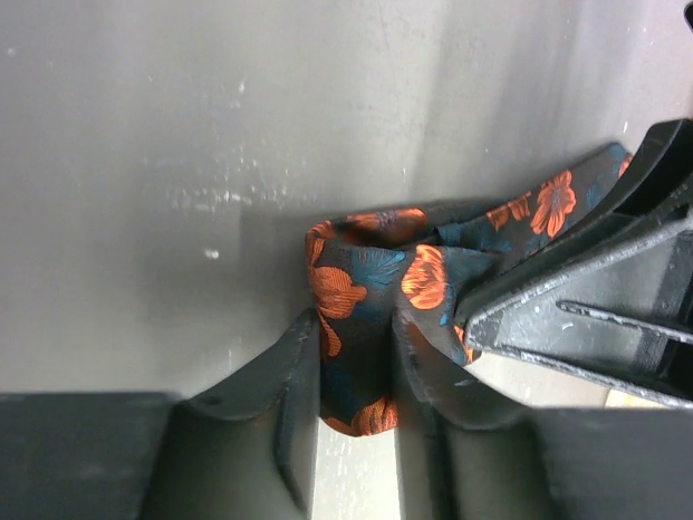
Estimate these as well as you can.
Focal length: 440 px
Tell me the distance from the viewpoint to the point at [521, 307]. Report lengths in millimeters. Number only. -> 157
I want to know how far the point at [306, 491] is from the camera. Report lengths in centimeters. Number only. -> 9.8
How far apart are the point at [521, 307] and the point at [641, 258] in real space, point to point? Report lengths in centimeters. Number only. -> 4.4
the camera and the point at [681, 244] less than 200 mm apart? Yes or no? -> Yes
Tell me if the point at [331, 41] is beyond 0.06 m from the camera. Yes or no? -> Yes
